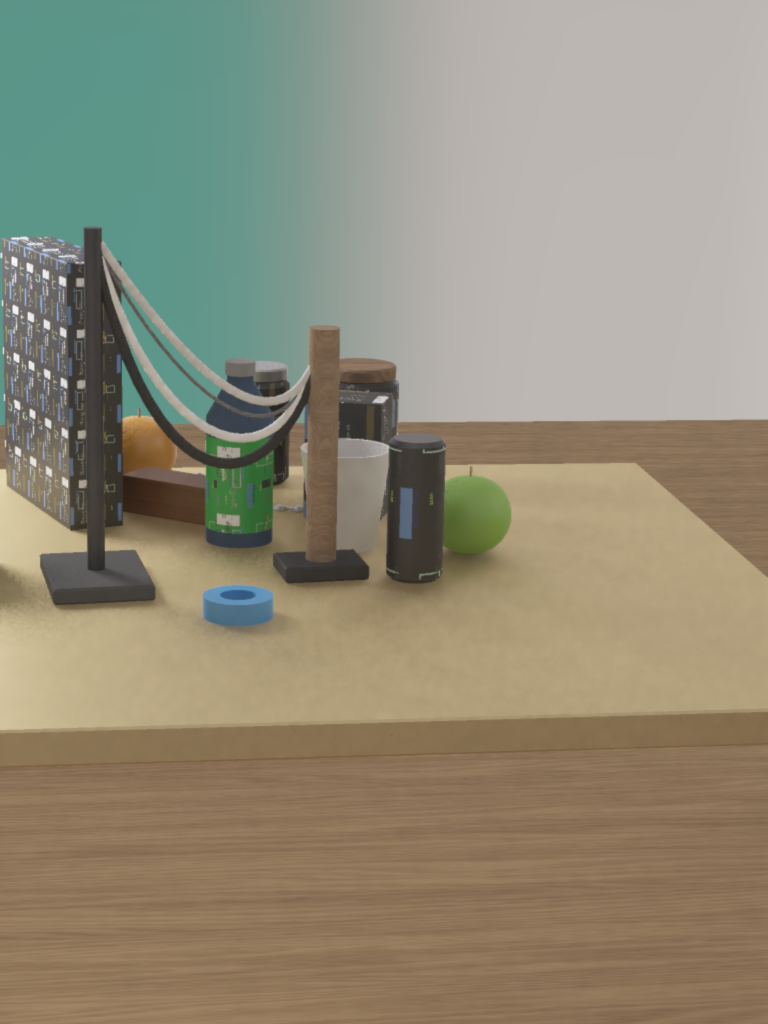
the spot at pixel <214, 765> distance from lens	3.83 m.
the spot at pixel <225, 444> depth estimate	2.08 m.
spatial distance the spot at pixel <199, 799> to the block at pixel <165, 494>	1.56 m.
the spot at pixel <493, 794> farther than the block at pixel <165, 494> by	1.52 m.
more remote of the bottle at pixel <244, 487> and the spot at pixel <199, 799>	The spot at pixel <199, 799>.
estimated 3D distance, the bottle at pixel <244, 487> to the can at pixel <415, 507>	0.20 m.
depth of the can at pixel <415, 507>	1.97 m.
proximity winner the spot at pixel <145, 672> vs the spot at pixel <476, 511>	The spot at pixel <145, 672>.
